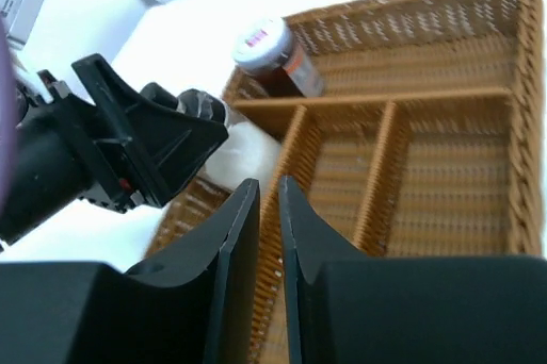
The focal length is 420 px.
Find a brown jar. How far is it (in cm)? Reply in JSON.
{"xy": [268, 53], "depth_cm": 38.4}
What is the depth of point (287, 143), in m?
0.364
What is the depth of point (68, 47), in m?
0.794
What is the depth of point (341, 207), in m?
0.360
